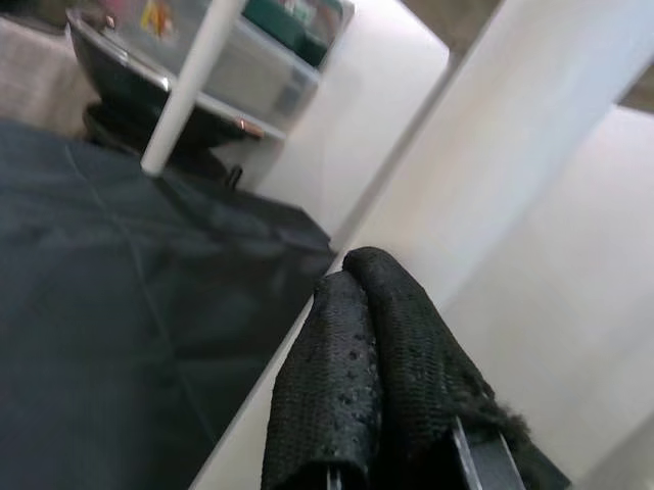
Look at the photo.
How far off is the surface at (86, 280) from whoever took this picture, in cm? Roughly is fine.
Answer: around 32 cm
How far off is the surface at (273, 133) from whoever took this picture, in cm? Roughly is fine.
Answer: around 82 cm
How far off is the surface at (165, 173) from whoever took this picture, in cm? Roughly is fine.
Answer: around 59 cm
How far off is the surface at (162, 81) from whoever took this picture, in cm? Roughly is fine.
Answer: around 66 cm
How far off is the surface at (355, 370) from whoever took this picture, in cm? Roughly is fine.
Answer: around 6 cm
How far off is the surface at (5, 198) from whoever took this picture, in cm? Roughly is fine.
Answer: around 34 cm
